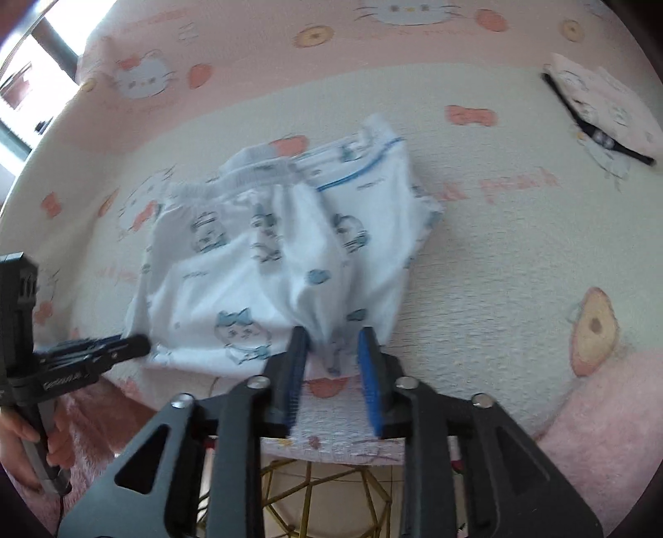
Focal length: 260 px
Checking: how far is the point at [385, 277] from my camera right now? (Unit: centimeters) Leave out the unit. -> 12.8
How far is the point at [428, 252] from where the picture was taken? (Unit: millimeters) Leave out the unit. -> 165
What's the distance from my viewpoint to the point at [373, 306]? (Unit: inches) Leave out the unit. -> 5.1
